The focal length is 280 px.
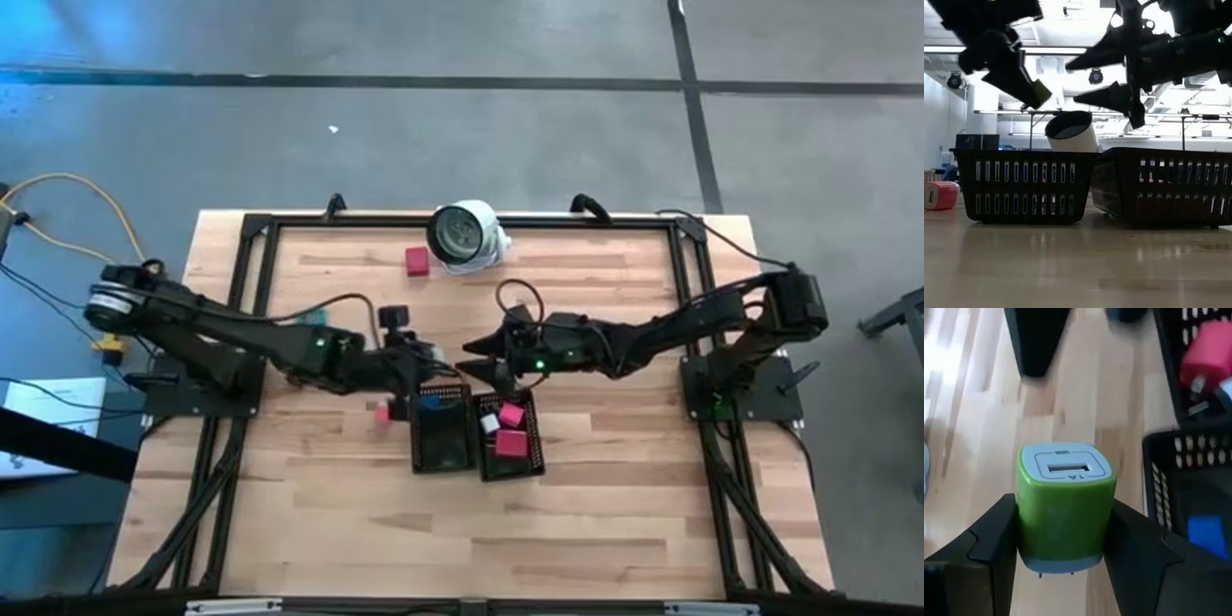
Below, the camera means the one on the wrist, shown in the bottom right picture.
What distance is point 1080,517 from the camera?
3.35 inches

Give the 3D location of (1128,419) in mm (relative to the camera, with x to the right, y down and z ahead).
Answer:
(45, -39, 270)

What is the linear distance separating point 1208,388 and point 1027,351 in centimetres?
16.7

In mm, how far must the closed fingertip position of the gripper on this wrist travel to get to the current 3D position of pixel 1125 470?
154

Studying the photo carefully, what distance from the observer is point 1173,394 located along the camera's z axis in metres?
0.204

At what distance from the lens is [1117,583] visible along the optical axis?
0.088 metres

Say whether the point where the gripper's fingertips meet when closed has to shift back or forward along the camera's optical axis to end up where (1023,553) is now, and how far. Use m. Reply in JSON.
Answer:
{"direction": "back", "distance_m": 0.020}

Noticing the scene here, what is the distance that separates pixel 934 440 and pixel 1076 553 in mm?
323

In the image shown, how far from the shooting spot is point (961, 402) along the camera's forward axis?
0.350 metres

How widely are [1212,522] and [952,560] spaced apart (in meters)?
0.150

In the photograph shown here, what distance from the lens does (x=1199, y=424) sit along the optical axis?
191mm

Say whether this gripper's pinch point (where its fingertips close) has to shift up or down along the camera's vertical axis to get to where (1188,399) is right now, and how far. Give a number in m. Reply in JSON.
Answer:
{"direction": "up", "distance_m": 0.070}

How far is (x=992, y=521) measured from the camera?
0.256 ft

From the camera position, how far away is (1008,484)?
0.945 ft

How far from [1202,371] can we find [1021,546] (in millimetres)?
202

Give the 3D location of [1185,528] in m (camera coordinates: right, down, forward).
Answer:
(0.080, 0.051, 0.225)

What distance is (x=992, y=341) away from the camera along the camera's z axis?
0.366 metres

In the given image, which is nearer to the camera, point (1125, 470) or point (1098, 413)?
point (1125, 470)

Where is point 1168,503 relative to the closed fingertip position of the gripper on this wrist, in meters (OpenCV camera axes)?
(0.076, 0.012, 0.116)

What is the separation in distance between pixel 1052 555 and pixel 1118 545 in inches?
0.81

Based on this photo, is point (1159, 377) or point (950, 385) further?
point (950, 385)

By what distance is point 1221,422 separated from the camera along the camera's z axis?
18.8 cm

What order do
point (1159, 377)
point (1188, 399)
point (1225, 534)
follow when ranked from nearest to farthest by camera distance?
1. point (1225, 534)
2. point (1188, 399)
3. point (1159, 377)

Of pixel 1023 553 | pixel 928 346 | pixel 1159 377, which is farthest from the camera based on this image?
pixel 928 346

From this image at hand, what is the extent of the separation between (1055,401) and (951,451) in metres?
0.145

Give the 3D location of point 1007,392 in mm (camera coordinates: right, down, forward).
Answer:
(-86, -85, 329)

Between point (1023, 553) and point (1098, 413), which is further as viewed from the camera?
point (1098, 413)
